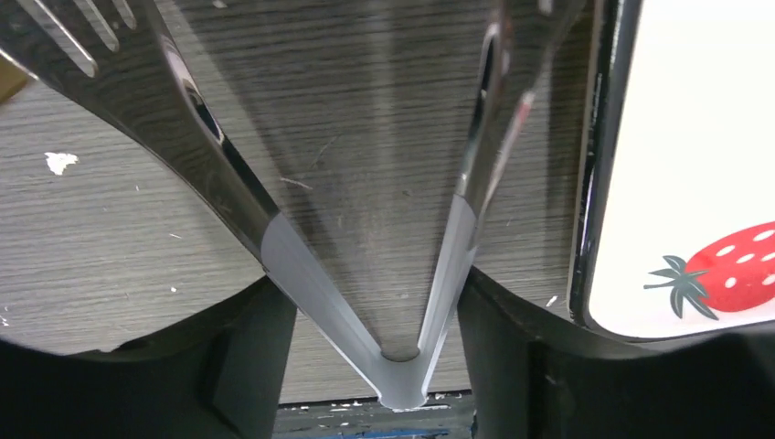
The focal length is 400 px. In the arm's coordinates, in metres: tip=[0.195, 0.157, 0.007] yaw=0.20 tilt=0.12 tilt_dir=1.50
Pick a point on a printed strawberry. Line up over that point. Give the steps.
Printed strawberry: pixel (722, 281)
Where the gripper would land: (374, 267)
Gap right in the image ≈ 0.139 m
Gap up in the image ≈ -0.009 m
Image right, in the arm's axes = (cos(yaw), sin(yaw)) = (cos(0.20), sin(0.20)) = (0.980, 0.199)
Image up, in the arm's axes = (-sin(yaw), cos(yaw)) = (-0.199, 0.980)
Move = gap right × image right + gap up × image up = 0.139 × (0.980, 0.199) + (-0.009) × (-0.199, 0.980) = (0.138, 0.019) m
Goal = tip + move = (0.195, 0.157) + (0.138, 0.019) = (0.333, 0.176) m
Length of the move = √(0.138² + 0.019²) = 0.139 m
Lined up already (within 0.02 m)? 0.139 ≥ 0.02, so no
